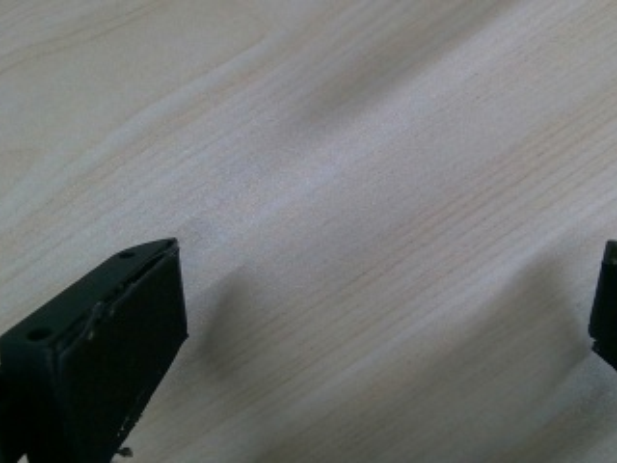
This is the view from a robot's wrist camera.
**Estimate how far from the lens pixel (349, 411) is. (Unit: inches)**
~4.1 inches

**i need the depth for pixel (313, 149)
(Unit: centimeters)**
~11.8 centimeters

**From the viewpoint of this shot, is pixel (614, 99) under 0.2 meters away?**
Yes

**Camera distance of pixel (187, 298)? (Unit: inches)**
~4.5 inches

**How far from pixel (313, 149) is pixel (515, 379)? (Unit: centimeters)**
~8.0 centimeters

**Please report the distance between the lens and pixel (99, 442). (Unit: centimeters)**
~6.7 centimeters

